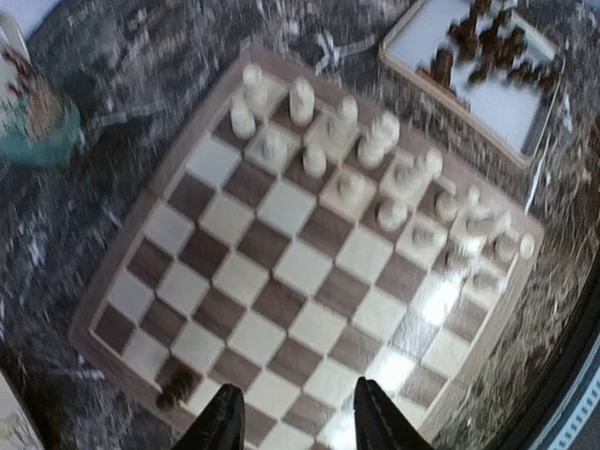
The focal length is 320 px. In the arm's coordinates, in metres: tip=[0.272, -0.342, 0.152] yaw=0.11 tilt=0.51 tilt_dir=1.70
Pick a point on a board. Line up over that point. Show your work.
Board: at (240, 277)
Spot straight below the gripper: (300, 324)
Offset right in the image ≈ -0.040 m
Offset up in the image ≈ 0.032 m
Image right, in the arm's axes = (cos(yaw), sin(yaw)) = (cos(0.11), sin(0.11)) = (0.994, 0.110)
Image up, in the arm's axes = (-sin(yaw), cos(yaw)) = (-0.110, 0.994)
Move = offset right · image right + offset up · image up = -0.040 · (0.994, 0.110) + 0.032 · (-0.110, 0.994) = (-0.043, 0.027) m
New position = tip + move = (0.272, -0.342) + (-0.043, 0.027) = (0.229, -0.315) m
Distance to move = √((-0.043)² + 0.027²) = 0.051 m
Lined up before moving (within 0.02 m)? 0.051 ≥ 0.02, so no
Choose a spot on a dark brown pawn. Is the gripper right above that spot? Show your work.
Dark brown pawn: at (180, 386)
Spot straight below the gripper: (300, 324)
Offset right in the image ≈ -0.080 m
Offset up in the image ≈ -0.042 m
Image right, in the arm's axes = (cos(yaw), sin(yaw)) = (cos(0.11), sin(0.11)) = (0.994, 0.110)
Image up, in the arm's axes = (-sin(yaw), cos(yaw)) = (-0.110, 0.994)
Move = offset right · image right + offset up · image up = -0.080 · (0.994, 0.110) + (-0.042) · (-0.110, 0.994) = (-0.075, -0.051) m
New position = tip + move = (0.272, -0.342) + (-0.075, -0.051) = (0.197, -0.393) m
Distance to move = √((-0.075)² + (-0.051)²) = 0.091 m
Lined up (within 0.02 m)? 0.091 ≥ 0.02, so no
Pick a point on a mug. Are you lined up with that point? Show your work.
Mug: at (40, 119)
Spot straight below the gripper: (300, 324)
Offset right in the image ≈ -0.205 m
Offset up in the image ≈ 0.152 m
Image right, in the arm's axes = (cos(yaw), sin(yaw)) = (cos(0.11), sin(0.11)) = (0.994, 0.110)
Image up, in the arm's axes = (-sin(yaw), cos(yaw)) = (-0.110, 0.994)
Move = offset right · image right + offset up · image up = -0.205 · (0.994, 0.110) + 0.152 · (-0.110, 0.994) = (-0.220, 0.129) m
New position = tip + move = (0.272, -0.342) + (-0.220, 0.129) = (0.052, -0.213) m
Distance to move = √((-0.220)² + 0.129²) = 0.255 m
Lined up (within 0.02 m)? 0.255 ≥ 0.02, so no
